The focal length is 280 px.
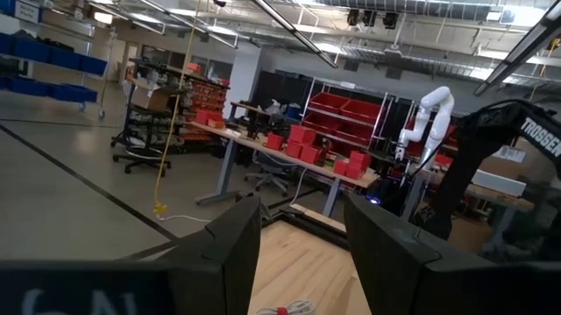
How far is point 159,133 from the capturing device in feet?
13.081

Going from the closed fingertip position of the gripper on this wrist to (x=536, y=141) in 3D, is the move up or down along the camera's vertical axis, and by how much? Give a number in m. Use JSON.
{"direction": "up", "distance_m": 0.050}

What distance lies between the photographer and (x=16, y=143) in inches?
130.77

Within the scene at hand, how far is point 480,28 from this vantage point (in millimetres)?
3281

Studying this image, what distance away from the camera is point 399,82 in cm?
455.1

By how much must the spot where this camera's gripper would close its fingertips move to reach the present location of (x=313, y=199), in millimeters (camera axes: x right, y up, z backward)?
(439, -560, -4033)

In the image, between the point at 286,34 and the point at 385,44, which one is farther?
the point at 286,34

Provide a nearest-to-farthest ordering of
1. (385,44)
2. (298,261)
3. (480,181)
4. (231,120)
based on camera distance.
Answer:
1. (298,261)
2. (480,181)
3. (231,120)
4. (385,44)

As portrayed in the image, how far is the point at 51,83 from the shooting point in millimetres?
4097

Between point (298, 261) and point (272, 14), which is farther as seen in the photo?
point (272, 14)

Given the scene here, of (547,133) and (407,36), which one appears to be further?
(407,36)

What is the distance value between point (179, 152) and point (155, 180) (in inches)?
64.11

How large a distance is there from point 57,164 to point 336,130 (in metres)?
3.494

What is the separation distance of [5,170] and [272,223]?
10.234 ft

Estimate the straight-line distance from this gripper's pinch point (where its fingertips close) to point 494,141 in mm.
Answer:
625

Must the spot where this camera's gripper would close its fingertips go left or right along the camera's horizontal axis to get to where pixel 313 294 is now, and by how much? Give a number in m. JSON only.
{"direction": "right", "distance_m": 0.049}

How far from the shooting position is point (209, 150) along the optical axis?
5510 millimetres

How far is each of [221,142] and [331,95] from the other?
2.400 metres

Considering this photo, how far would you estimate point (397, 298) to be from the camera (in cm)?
7.0

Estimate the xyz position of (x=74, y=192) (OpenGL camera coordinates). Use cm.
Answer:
(-190.0, -29.0, -255.9)

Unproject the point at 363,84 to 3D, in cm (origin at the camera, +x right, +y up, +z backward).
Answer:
(134.6, 126.6, -471.6)

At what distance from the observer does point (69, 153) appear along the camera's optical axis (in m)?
3.436

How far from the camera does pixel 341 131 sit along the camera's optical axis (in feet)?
13.771

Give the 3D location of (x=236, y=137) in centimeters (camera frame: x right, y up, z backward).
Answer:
(-45.4, 22.0, -278.5)

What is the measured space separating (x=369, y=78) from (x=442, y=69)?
106.8cm

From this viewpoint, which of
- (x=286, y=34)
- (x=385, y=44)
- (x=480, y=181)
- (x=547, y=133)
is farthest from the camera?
(x=286, y=34)

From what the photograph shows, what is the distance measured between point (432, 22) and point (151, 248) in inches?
160.10
